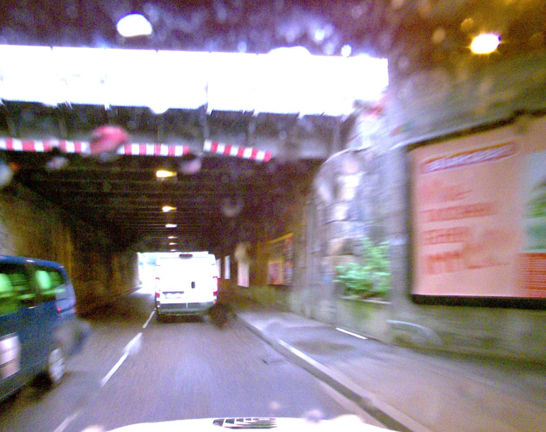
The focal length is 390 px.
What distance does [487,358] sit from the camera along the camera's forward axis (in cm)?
608

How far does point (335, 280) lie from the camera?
991cm

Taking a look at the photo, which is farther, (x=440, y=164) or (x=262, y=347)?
(x=262, y=347)

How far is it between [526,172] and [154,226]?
66.5 feet

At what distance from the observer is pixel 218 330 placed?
35.2ft

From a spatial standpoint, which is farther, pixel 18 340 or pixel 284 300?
pixel 284 300

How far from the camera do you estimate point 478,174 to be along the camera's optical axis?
6.56 metres

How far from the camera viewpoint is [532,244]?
594 cm

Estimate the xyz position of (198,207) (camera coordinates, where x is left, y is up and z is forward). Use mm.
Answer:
(3491, 357, 17651)

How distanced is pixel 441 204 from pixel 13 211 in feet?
37.0

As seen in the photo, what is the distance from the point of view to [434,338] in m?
6.72

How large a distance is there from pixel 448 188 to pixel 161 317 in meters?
8.68

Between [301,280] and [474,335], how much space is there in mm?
6537

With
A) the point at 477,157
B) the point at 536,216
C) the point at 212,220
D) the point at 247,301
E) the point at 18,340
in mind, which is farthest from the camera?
the point at 212,220

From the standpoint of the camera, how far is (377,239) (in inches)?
408

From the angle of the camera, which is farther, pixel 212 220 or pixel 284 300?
pixel 212 220

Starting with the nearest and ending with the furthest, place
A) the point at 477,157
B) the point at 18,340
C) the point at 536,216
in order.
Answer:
the point at 18,340 → the point at 536,216 → the point at 477,157

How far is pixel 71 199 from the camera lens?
14938 millimetres

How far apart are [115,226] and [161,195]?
1082cm

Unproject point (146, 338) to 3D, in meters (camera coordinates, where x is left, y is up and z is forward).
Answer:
(3.20, -3.02, 9.17)

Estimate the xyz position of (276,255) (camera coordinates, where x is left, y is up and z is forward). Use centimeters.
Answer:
(-10, -157, 1542)

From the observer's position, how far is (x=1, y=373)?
3623 mm

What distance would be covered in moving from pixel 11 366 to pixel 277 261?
1198cm
